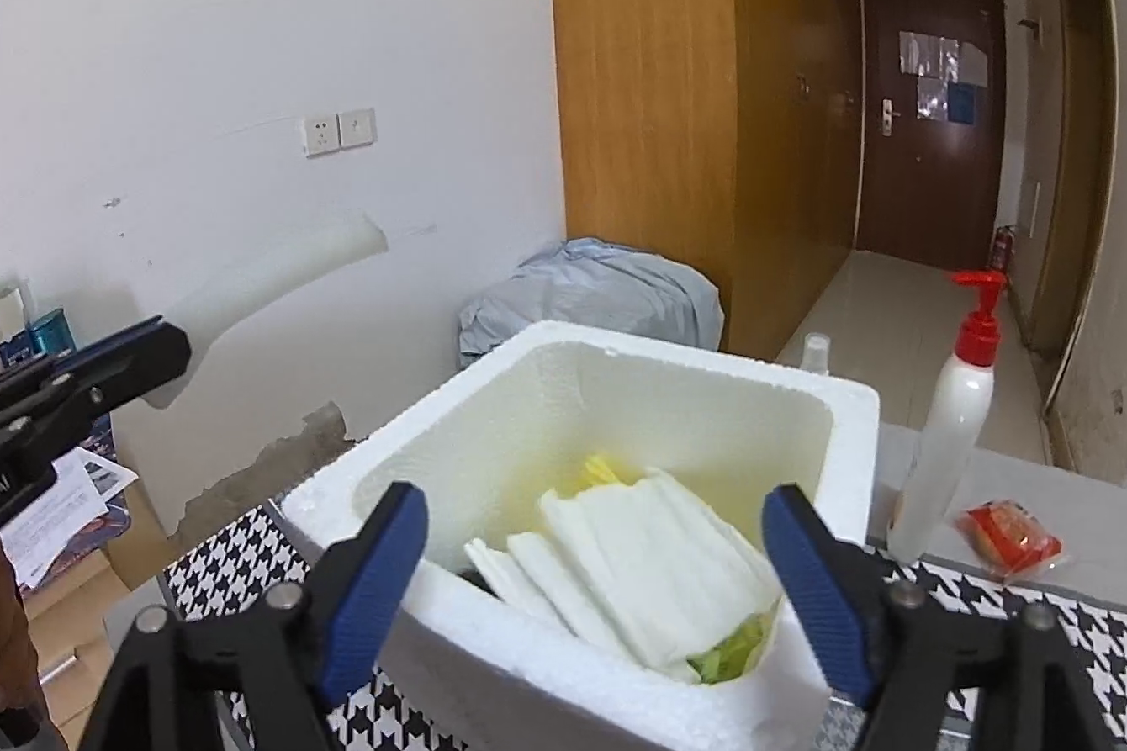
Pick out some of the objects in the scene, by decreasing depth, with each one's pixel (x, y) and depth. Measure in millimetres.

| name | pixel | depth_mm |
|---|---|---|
| red fire extinguisher | [1002, 248] | 2550 |
| clear plastic bottle | [960, 406] | 239 |
| green leafy vegetable | [733, 657] | 161 |

